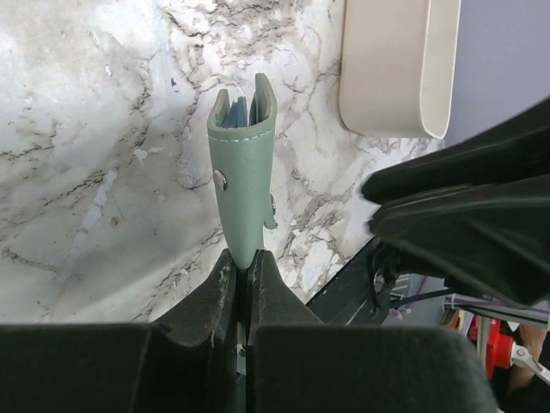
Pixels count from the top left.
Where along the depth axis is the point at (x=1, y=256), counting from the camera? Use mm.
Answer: 151 mm
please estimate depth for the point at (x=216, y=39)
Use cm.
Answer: 23.4 cm
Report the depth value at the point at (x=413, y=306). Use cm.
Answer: 61.0 cm
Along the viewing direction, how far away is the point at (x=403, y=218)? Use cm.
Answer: 14.1 cm
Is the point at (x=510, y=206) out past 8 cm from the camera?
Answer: yep
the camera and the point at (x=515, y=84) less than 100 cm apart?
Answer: yep
